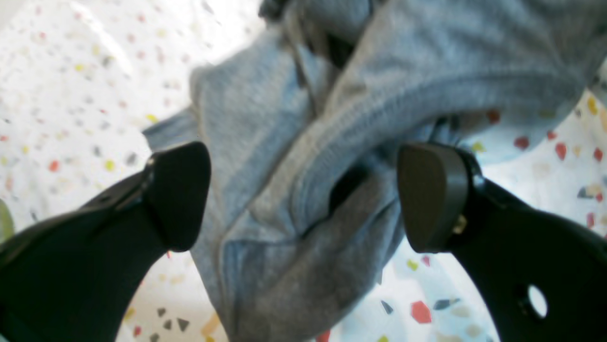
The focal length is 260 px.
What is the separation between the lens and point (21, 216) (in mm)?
248

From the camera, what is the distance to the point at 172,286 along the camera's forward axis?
200 millimetres

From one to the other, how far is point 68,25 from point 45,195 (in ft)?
0.635

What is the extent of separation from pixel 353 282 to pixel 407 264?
38 millimetres

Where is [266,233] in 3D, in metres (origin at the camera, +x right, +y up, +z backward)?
(-0.030, -0.043, -0.187)

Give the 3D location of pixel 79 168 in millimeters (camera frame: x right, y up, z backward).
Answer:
(-218, 4, -243)

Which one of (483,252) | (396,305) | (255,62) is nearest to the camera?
(483,252)

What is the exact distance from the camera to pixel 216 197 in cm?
20.6

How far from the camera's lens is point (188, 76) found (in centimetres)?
24.0

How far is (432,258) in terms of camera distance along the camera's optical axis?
170 mm

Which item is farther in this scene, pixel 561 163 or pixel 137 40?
pixel 137 40

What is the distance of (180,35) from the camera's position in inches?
9.96

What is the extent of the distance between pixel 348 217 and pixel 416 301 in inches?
2.73

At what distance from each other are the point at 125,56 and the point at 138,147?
10.3 cm

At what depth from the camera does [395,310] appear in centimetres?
16.8

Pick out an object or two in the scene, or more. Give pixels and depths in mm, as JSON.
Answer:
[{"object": "t-shirt", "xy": [265, 118], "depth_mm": 199}]

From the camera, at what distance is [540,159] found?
6.78 inches

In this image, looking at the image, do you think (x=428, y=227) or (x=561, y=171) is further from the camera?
(x=561, y=171)
